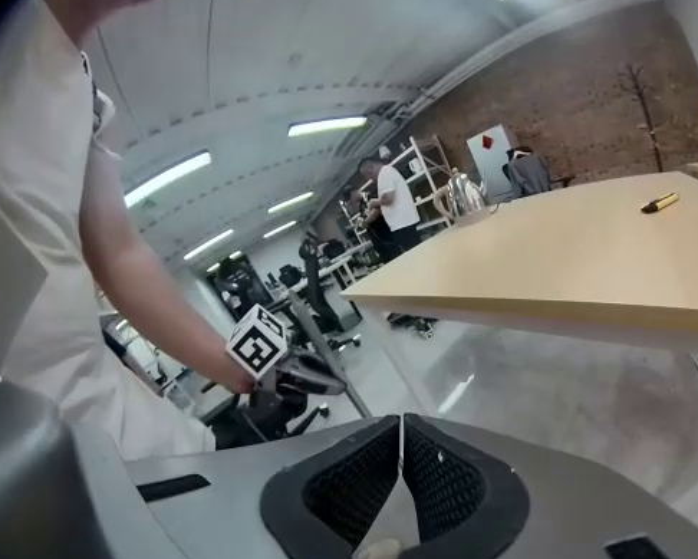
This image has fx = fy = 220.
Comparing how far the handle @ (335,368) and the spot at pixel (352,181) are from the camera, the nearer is the handle @ (335,368).
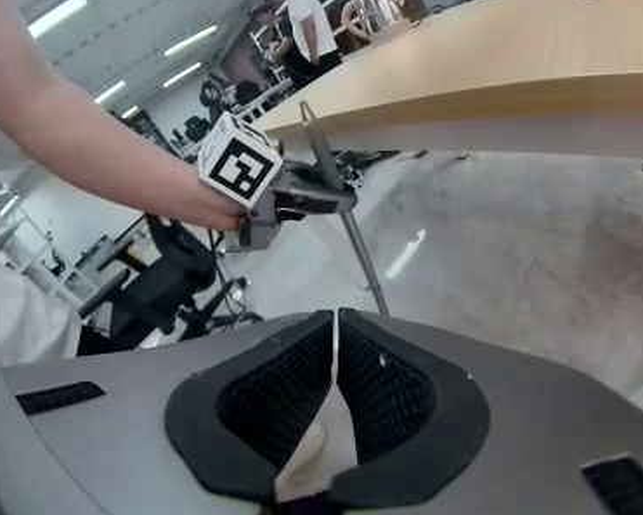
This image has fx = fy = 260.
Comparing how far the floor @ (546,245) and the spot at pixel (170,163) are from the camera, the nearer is the spot at pixel (170,163).
